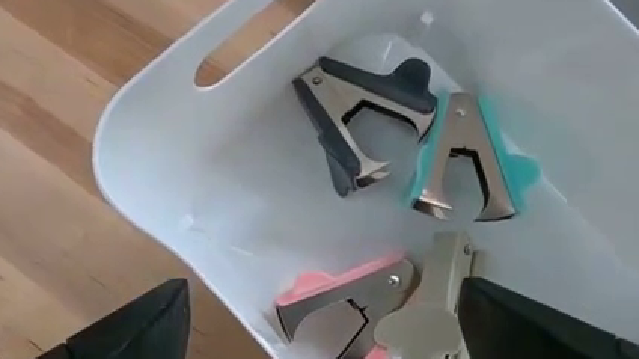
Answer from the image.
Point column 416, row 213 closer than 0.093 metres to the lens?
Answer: no
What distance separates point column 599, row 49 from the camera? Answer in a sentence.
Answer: Relative to the camera, point column 599, row 49 sits at a depth of 0.148 metres.
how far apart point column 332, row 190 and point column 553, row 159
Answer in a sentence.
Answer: The straight-line distance between point column 332, row 190 and point column 553, row 159 is 0.087 metres.
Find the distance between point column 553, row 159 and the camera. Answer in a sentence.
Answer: Point column 553, row 159 has a depth from the camera of 0.196 metres.
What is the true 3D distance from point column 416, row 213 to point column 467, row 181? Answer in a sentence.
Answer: distance from point column 416, row 213 to point column 467, row 181 is roughly 0.023 metres
